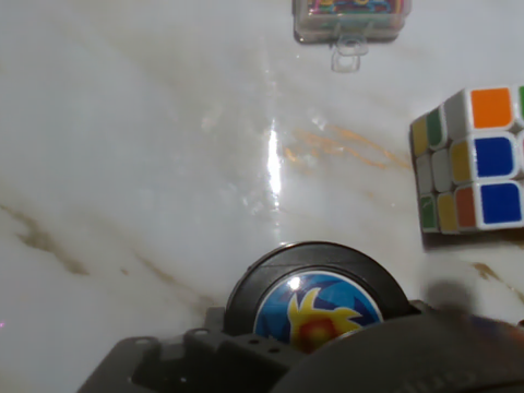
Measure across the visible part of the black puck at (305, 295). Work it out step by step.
Physical size: about 6.2 cm
Opposite edges: (224, 327), (381, 266)
Size in pixels = sqrt((381 - 224)^2 + (327 - 266)^2) = 168 px
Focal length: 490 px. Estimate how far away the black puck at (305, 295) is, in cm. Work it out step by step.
Depth = focal length * physical size / size in pixels = 490 * 6.2 / 168 = 18.1 cm
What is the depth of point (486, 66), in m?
0.245
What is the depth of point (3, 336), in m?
0.244
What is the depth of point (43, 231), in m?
0.248
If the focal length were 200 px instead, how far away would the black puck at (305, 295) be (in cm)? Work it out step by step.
Depth = focal length * physical size / size in pixels = 200 * 6.2 / 168 = 7.4 cm
